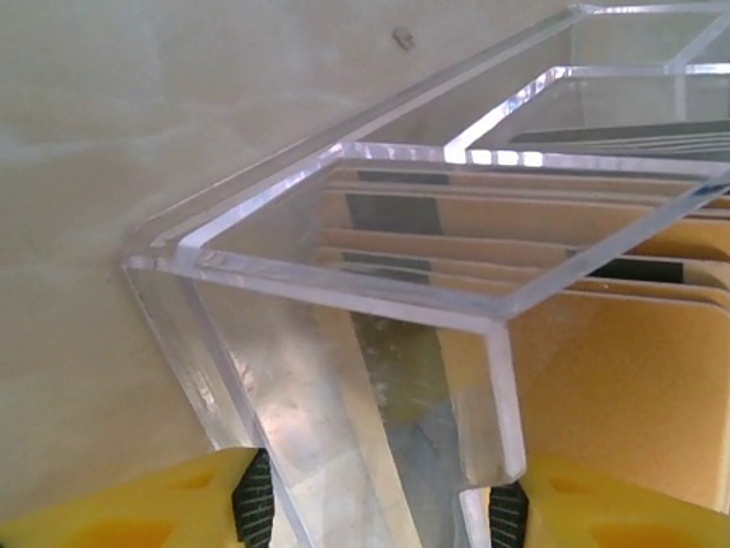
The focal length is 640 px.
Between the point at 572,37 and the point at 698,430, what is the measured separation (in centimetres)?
7.8

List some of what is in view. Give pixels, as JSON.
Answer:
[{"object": "tray", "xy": [341, 390]}]

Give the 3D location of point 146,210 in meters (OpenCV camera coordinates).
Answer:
(-0.027, -0.008, 0.080)

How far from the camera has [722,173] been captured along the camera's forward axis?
6.5 cm

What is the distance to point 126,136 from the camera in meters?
0.076

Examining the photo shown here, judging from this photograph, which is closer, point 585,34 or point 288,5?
point 288,5

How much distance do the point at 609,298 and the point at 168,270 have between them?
2.07 inches

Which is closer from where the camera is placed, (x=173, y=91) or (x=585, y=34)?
(x=173, y=91)

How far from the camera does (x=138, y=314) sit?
0.275ft

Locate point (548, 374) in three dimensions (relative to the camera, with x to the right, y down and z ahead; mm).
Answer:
(23, 12, 79)

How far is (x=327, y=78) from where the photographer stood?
0.090 meters

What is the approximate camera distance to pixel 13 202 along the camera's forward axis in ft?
0.231

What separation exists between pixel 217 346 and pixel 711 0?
14.5 centimetres

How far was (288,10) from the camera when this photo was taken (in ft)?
0.273

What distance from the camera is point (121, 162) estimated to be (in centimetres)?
7.6

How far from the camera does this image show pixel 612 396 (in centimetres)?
7.6

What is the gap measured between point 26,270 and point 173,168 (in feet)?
0.068
